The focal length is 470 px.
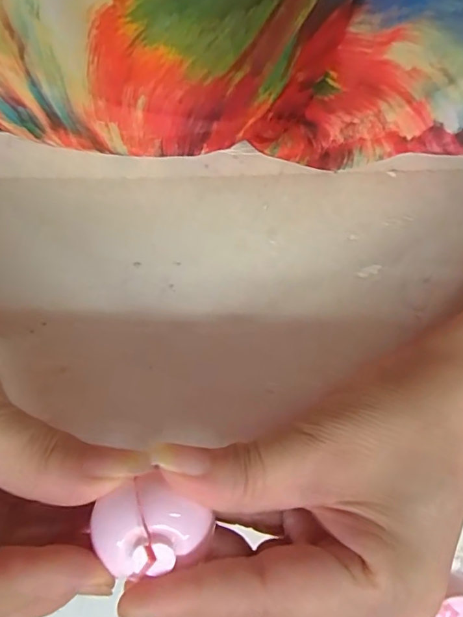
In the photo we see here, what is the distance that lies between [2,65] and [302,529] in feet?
0.690

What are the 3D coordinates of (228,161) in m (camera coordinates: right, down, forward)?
(-0.001, -0.072, 0.241)

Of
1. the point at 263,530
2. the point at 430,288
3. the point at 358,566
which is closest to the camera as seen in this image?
the point at 358,566

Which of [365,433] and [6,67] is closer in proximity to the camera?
[365,433]

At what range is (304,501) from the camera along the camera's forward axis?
0.135 meters

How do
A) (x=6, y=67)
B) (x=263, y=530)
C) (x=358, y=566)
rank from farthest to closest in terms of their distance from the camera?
(x=6, y=67), (x=263, y=530), (x=358, y=566)

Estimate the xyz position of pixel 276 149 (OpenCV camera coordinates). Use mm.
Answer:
(21, -71, 219)

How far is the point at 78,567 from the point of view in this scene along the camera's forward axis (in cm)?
12.5

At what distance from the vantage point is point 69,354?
0.716 feet

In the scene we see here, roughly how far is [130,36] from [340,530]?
0.621 feet

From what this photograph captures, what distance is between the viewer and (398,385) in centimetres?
14.3

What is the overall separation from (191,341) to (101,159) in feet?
0.337

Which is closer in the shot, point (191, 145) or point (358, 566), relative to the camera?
point (358, 566)

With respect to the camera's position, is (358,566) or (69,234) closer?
(358,566)

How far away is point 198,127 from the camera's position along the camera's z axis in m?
0.211

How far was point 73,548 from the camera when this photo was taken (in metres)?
0.128

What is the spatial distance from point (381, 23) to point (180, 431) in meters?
0.171

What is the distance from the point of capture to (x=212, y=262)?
226 millimetres

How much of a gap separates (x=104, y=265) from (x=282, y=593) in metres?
0.162

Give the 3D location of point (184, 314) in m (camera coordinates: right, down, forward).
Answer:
(-0.022, 0.003, 0.221)

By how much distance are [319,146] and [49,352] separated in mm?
153

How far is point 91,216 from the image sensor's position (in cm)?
23.3

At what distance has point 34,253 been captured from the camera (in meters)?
0.230
